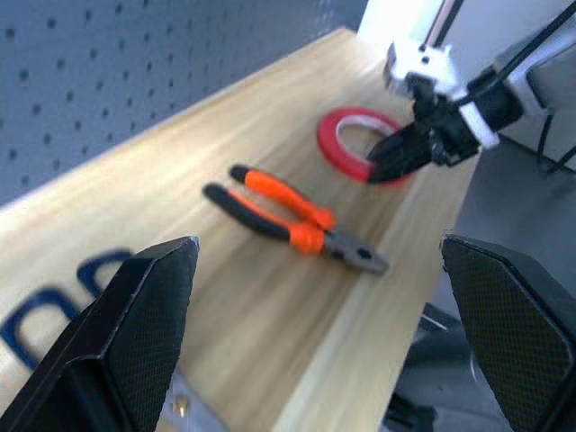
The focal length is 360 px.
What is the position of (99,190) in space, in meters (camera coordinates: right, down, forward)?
(-0.152, -0.022, 0.286)

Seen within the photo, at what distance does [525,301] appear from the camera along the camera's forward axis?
68mm

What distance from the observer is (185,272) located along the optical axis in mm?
95

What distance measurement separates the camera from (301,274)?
281 mm

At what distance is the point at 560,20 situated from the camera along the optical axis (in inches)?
9.23

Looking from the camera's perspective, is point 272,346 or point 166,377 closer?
point 166,377

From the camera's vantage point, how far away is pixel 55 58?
0.234 m

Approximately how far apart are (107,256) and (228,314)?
9.2 centimetres

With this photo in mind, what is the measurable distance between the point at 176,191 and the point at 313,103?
8.76 inches

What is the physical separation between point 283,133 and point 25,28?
0.235 metres

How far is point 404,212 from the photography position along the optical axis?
35.2 centimetres

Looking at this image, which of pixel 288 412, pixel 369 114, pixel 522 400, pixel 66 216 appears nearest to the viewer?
pixel 522 400

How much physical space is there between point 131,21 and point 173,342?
10.75 inches

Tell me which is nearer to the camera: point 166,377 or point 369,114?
point 166,377

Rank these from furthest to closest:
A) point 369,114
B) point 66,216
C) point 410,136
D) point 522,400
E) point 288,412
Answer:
point 369,114
point 410,136
point 66,216
point 288,412
point 522,400

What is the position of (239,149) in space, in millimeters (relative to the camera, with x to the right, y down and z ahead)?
(-48, -68, 355)

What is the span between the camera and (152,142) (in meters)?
0.334

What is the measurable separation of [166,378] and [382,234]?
0.274 meters

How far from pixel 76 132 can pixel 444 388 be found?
0.448 metres

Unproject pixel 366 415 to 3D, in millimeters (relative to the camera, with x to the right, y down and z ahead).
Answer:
(50, 125, 222)

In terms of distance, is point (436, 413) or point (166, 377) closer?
point (166, 377)

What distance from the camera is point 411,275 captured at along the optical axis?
303 mm

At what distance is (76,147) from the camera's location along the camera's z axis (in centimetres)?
28.3
